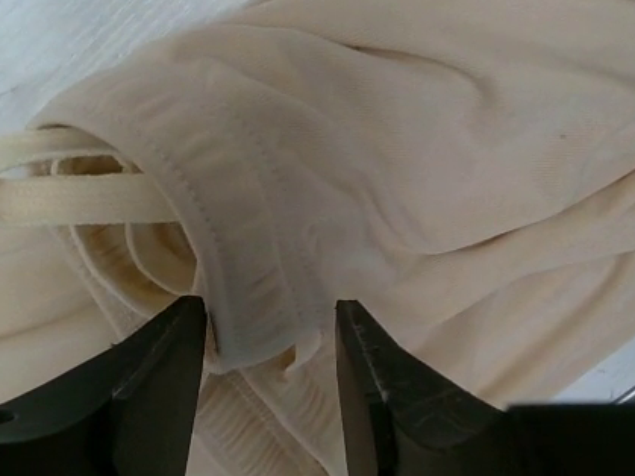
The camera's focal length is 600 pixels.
The nearer to the camera, of pixel (411,99) and pixel (293,369), is pixel (411,99).
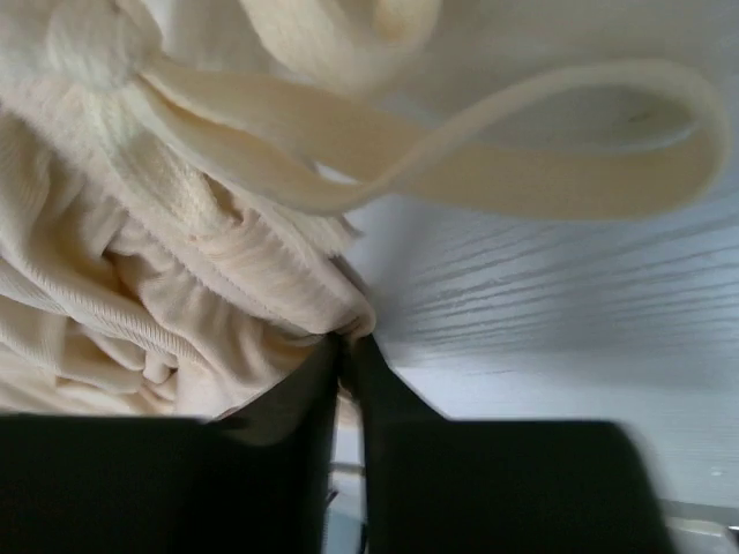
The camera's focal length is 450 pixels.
The nearer to the camera, of pixel (152,219) and pixel (316,337), is pixel (152,219).
